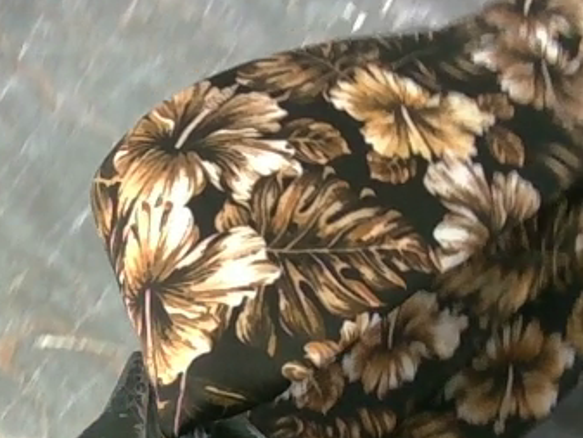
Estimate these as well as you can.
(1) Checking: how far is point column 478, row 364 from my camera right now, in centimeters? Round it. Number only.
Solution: 15
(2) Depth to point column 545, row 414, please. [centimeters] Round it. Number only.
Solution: 16
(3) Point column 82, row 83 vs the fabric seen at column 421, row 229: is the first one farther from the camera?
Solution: yes
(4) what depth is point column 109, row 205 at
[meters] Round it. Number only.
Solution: 0.11
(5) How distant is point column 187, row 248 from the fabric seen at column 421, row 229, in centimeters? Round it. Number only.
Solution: 3
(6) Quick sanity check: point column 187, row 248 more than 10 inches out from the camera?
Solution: no
